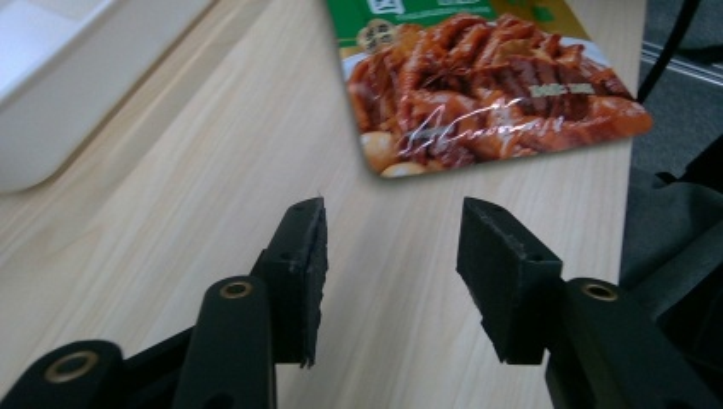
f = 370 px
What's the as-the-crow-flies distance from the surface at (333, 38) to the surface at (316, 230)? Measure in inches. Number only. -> 7.0
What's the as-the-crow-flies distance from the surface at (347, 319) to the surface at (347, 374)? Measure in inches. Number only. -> 0.9
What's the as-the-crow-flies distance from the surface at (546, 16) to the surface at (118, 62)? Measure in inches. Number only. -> 10.0
